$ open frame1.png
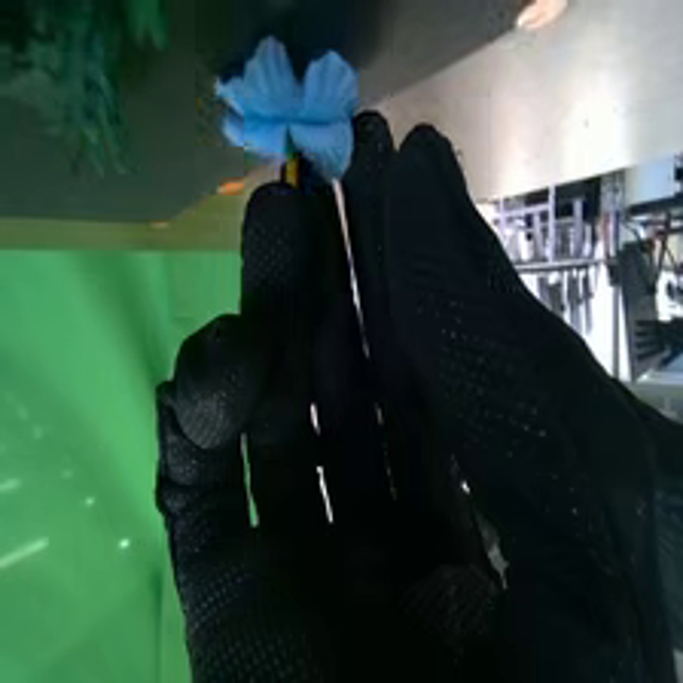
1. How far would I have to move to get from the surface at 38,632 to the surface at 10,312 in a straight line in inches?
20 inches.
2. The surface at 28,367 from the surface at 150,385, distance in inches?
12 inches.
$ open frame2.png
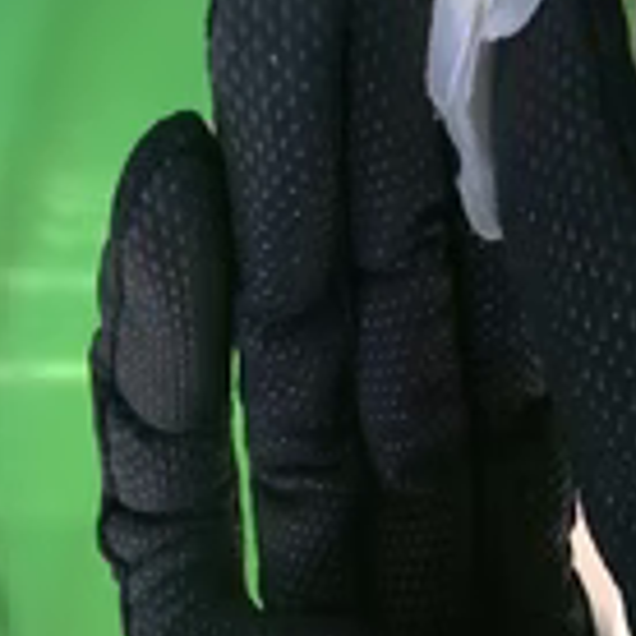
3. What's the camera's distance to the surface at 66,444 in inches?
47 inches.
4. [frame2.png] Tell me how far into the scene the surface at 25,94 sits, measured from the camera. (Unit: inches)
43 inches.
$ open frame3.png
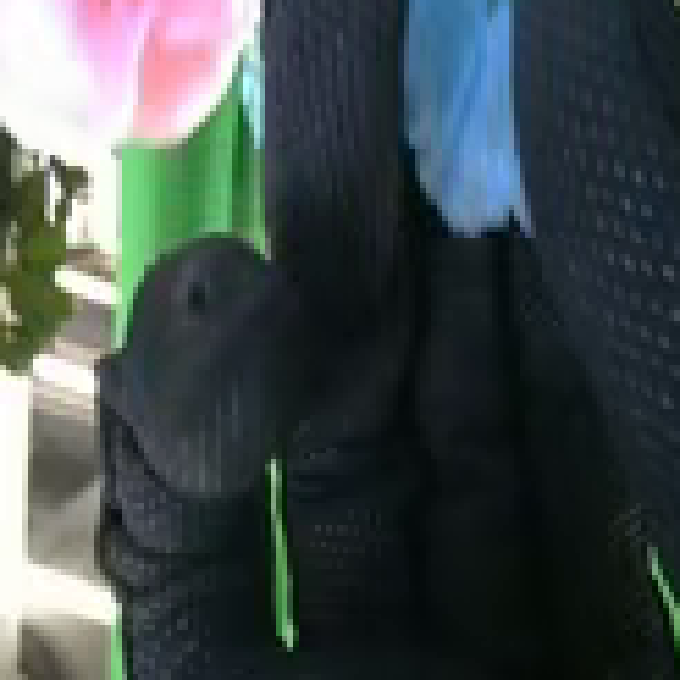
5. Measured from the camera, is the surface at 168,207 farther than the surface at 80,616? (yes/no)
No.
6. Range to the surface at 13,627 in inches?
144 inches.
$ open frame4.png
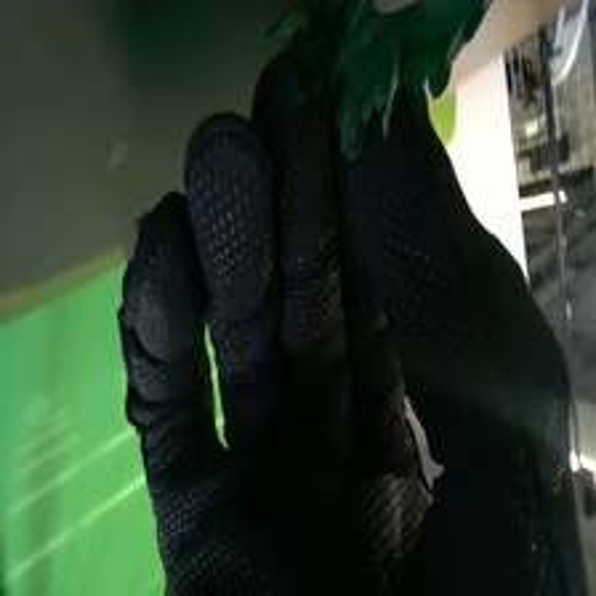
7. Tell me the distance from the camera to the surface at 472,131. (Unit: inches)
95 inches.
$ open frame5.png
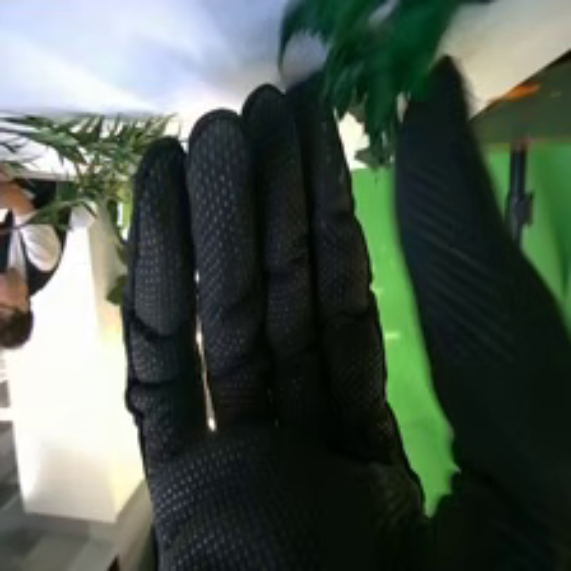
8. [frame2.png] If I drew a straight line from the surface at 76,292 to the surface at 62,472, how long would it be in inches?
9 inches.
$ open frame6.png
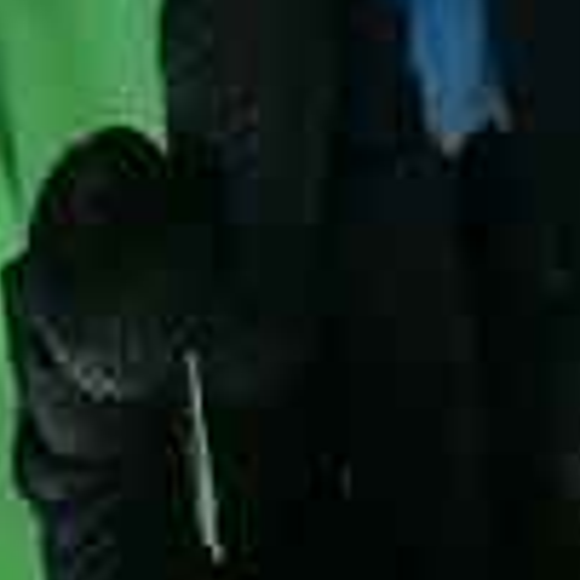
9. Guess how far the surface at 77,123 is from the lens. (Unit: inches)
53 inches.
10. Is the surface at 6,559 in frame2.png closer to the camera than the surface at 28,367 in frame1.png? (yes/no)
No.
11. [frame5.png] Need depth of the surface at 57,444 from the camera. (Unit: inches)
116 inches.
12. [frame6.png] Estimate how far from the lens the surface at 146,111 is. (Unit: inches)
58 inches.
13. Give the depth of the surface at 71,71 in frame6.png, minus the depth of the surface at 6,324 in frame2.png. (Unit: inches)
7 inches.
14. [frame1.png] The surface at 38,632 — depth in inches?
37 inches.
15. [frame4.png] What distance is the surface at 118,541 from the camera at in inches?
41 inches.
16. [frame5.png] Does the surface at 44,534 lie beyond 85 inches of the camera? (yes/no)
Yes.
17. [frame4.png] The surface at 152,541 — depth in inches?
43 inches.
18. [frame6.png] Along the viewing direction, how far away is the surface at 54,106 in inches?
51 inches.
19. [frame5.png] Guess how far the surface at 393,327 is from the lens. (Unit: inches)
51 inches.
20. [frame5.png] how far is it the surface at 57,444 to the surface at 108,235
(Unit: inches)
53 inches.
